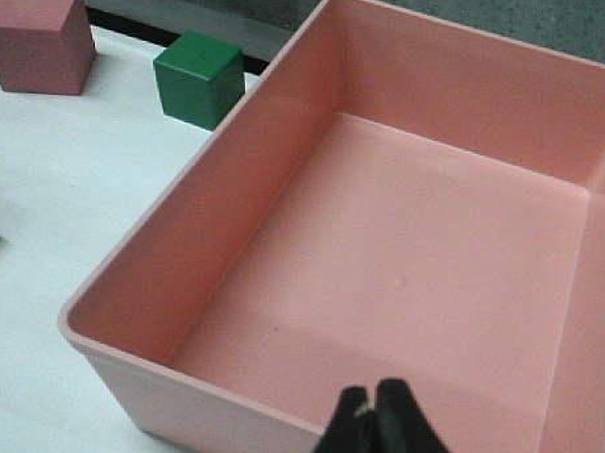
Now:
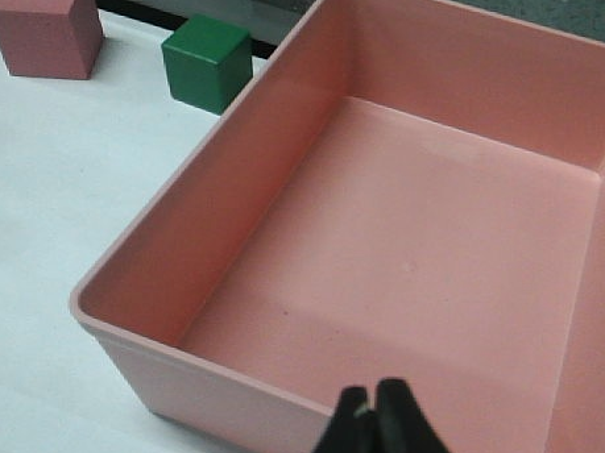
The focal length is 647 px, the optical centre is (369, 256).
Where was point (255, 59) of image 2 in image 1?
[247, 76]
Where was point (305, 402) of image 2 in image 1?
[296, 421]
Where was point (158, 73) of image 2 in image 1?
[150, 89]
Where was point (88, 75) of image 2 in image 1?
[80, 91]
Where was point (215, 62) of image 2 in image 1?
[207, 78]
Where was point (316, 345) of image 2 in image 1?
[307, 362]
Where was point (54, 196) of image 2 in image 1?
[45, 212]
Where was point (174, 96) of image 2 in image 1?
[166, 112]
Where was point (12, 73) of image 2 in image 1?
[4, 88]
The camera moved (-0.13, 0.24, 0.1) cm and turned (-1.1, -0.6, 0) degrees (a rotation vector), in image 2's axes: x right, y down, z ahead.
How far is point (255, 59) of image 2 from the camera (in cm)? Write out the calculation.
Same point in image 1: (247, 76)
Lens distortion: small
Corrected for the turn = (247, 76) rotated by (1.1, 0.6, 0) degrees = (253, 63)
Disparity in y = 63 − 59 = 4 px, too small to triangulate
Depth ≈ 54.6 cm
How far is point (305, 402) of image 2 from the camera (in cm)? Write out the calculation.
Same point in image 1: (296, 421)
Lens distortion: small
Corrected for the turn = (296, 421) rotated by (1.1, 0.6, 0) degrees = (303, 408)
Disparity in y = 408 − 402 = 6 px, too small to triangulate
Depth ≈ 25.8 cm
